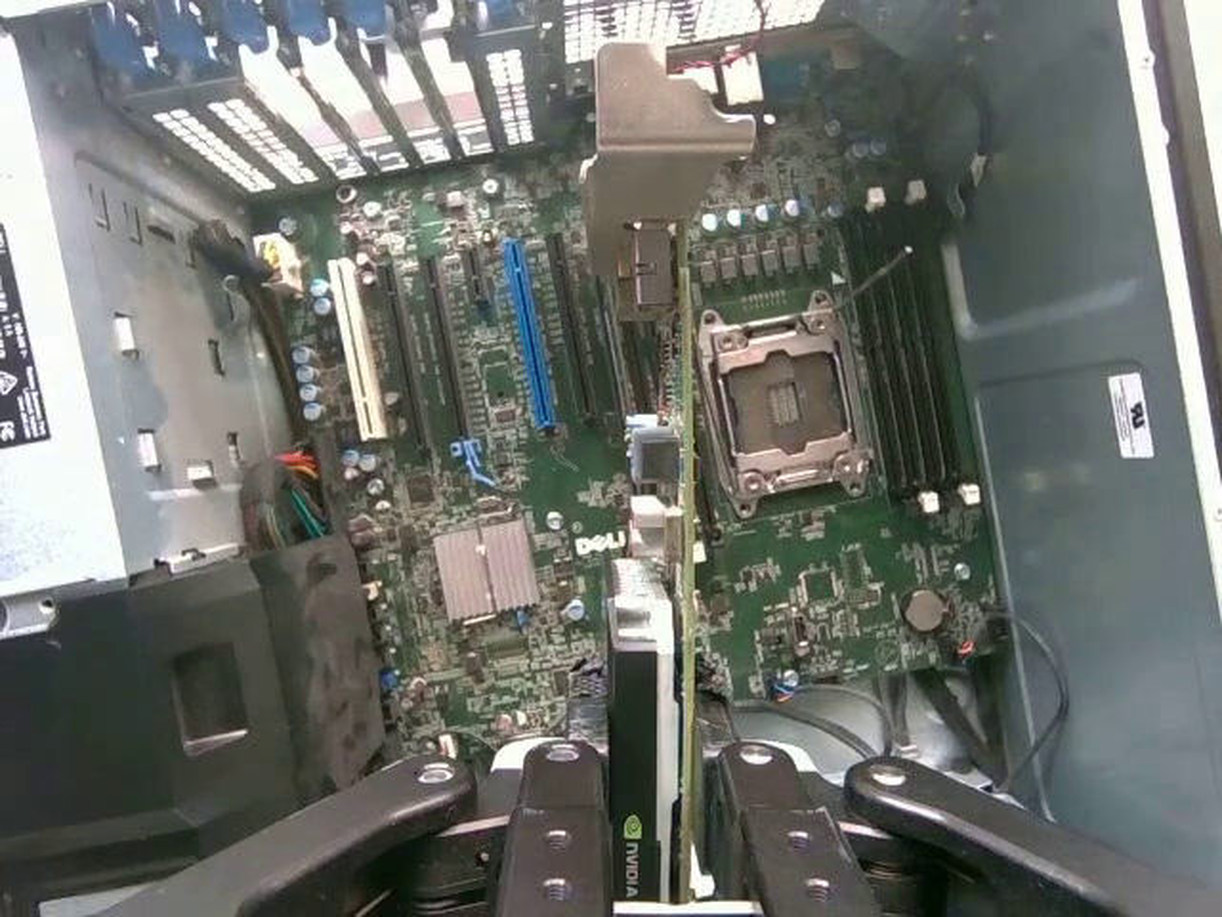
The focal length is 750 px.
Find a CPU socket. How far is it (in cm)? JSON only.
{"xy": [778, 377], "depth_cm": 36.8}
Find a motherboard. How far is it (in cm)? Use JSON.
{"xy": [478, 381], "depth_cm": 36.7}
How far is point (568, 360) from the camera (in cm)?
36.3
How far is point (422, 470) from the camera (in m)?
0.366
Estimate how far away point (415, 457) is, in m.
0.366
